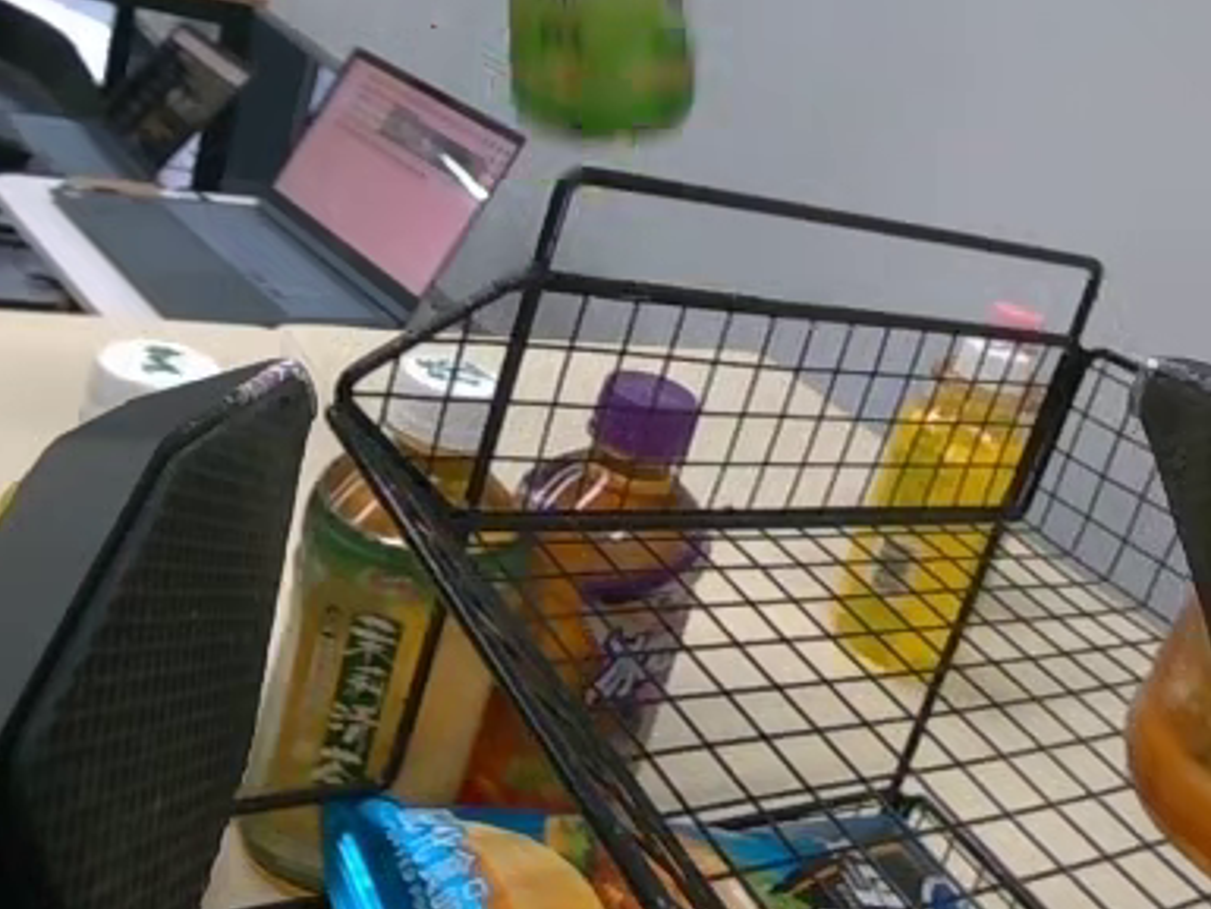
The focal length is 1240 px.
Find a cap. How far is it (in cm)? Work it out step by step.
Location: (649, 419)
Endpoints: (599, 400), (693, 435)
Size in pixels = √((693 − 599)² + (435 − 400)²) = 100 px
True size ≈ 3.1 cm
Depth = focal length × true size ÷ size in pixels = 1240 × 3.1 ÷ 100 = 38.4 cm
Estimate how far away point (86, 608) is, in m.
0.065
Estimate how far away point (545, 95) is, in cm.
33.8
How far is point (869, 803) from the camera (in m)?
0.351
